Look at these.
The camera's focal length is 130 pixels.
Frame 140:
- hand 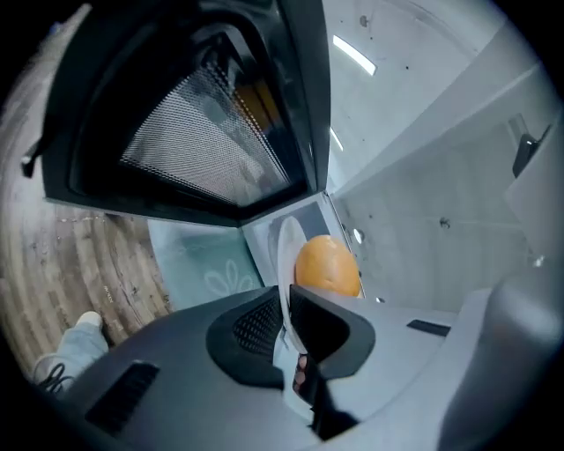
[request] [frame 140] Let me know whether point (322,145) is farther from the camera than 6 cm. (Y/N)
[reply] Y
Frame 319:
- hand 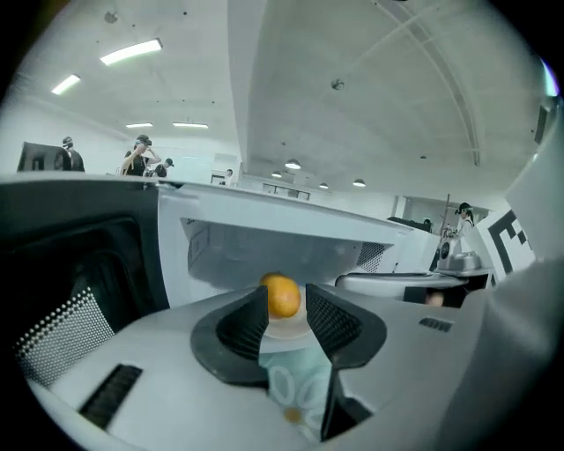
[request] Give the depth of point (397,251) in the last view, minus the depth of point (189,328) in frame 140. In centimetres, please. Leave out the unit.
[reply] 13.2
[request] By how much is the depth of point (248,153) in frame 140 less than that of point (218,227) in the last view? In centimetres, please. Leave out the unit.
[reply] 16.9
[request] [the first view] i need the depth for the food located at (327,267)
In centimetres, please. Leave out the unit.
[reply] 11.0
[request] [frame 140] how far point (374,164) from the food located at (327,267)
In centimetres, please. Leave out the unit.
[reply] 229.5
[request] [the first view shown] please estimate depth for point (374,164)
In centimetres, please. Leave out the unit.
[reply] 172.5
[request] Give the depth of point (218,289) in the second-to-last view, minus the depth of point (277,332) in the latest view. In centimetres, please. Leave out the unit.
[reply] 5.6
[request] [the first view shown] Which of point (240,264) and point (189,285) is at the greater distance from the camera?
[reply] point (240,264)
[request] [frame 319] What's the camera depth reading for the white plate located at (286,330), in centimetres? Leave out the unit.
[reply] 17.2
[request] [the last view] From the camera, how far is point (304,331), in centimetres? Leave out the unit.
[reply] 17.5
